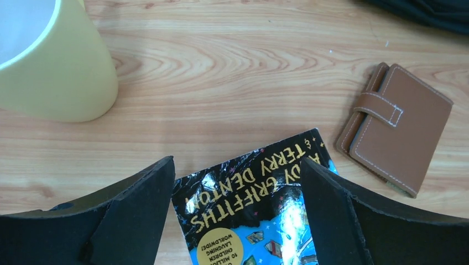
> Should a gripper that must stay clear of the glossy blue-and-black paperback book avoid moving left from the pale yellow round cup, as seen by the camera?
No
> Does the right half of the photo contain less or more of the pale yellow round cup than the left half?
Less
